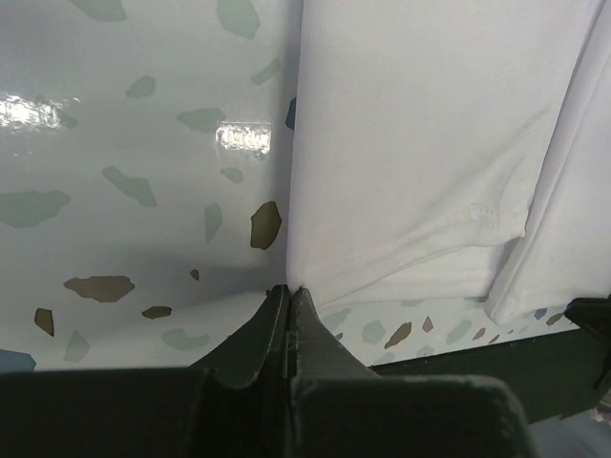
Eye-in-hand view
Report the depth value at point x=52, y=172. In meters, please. 0.108 meters
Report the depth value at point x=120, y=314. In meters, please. 0.138 meters
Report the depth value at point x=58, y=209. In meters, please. 0.113 meters
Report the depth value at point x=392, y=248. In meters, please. 0.168 meters
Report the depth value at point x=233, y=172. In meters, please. 0.129 meters
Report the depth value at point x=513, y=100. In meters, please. 0.159 meters
